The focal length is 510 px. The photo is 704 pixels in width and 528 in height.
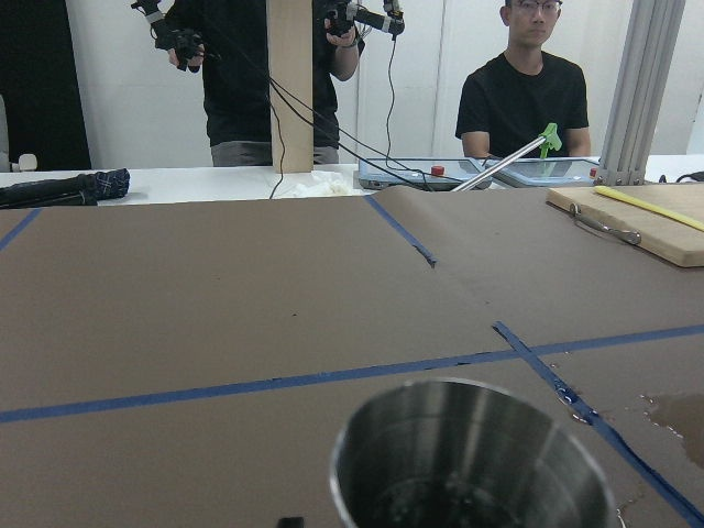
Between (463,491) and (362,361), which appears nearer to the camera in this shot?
(463,491)

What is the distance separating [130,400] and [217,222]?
1.048 feet

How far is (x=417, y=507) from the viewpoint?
0.22 metres

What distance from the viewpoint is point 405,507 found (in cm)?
22.0

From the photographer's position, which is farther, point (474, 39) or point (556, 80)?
point (474, 39)

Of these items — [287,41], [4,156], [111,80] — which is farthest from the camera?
[111,80]

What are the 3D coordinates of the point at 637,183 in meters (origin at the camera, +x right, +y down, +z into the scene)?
(0.425, -0.125, 0.762)

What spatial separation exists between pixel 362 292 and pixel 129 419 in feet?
0.68

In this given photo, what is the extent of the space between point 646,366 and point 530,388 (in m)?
0.09

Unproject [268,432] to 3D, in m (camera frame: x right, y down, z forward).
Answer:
(-0.044, 0.087, 0.268)

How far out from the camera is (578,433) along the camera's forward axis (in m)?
0.27

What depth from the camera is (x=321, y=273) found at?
17.96 inches

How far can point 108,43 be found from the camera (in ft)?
7.00

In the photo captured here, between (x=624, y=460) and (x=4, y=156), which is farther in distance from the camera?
(x=4, y=156)

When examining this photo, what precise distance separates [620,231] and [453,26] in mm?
2281

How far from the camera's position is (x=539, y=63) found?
5.675ft

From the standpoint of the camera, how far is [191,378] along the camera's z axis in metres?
0.31

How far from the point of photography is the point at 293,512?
0.730ft

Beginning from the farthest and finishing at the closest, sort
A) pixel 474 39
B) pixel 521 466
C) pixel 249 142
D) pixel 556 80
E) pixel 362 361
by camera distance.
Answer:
pixel 474 39 > pixel 556 80 > pixel 249 142 > pixel 362 361 > pixel 521 466

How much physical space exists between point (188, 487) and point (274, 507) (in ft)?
0.14

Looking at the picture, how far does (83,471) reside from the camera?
24.0 centimetres

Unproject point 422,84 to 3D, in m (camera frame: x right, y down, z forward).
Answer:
(0.356, -0.925, 2.588)

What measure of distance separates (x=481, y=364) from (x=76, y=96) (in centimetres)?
224.4
